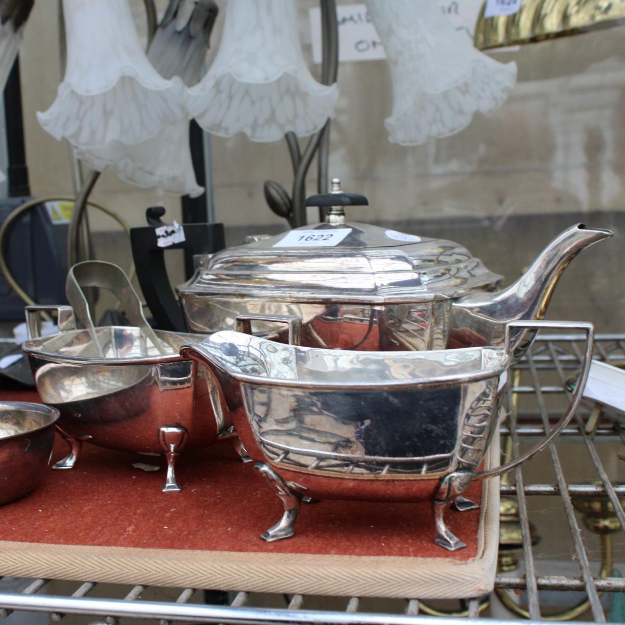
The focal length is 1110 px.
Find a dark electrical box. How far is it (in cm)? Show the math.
Pixel: (25, 256)
Edges: (16, 322), (28, 197)
Apparent size = sqrt((28 - 16)^2 + (322 - 197)^2) = 126 px
Real size ≈ 9.1 cm
Distance = focal length * real size / apparent size = 1110 * 9.1 / 126 = 80.2 cm
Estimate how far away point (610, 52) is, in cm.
80.7
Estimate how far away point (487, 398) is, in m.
0.37
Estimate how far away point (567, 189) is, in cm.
83.9
